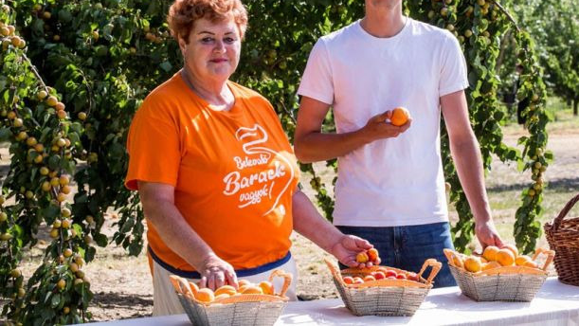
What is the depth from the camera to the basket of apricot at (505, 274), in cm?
295.5
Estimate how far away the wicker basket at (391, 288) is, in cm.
274.0
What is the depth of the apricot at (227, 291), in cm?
250.1
